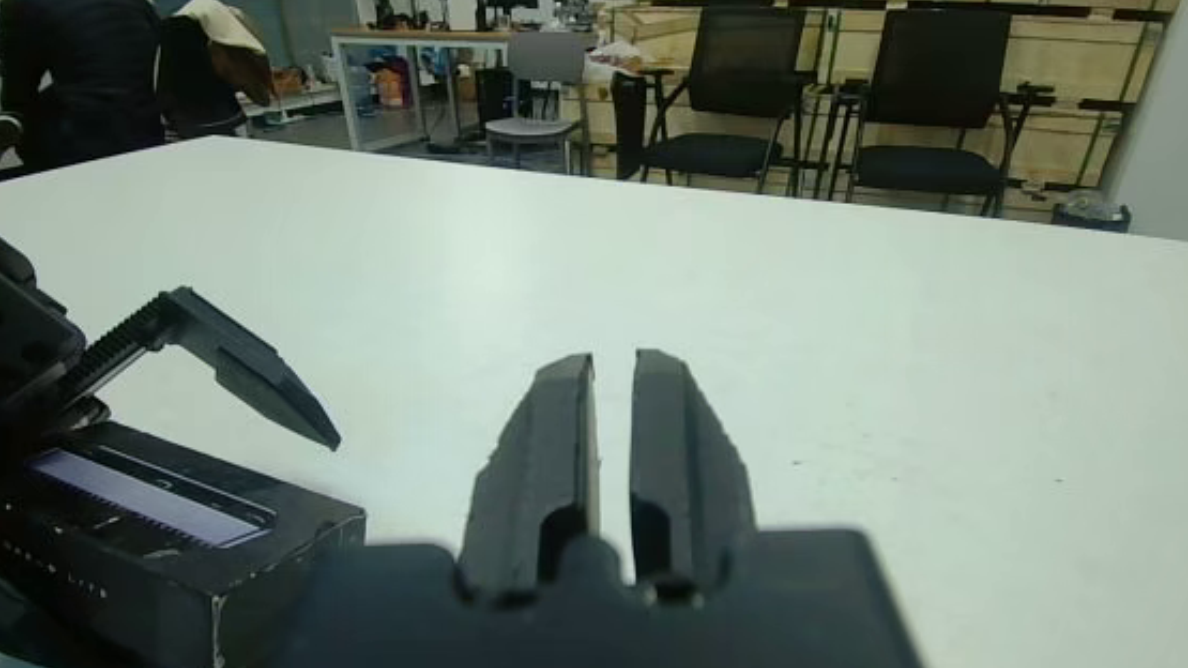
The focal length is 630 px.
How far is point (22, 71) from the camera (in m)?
1.891
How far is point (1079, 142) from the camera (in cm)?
264.0
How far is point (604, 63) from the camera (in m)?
3.015
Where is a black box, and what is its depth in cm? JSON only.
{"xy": [168, 549], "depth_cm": 16.5}
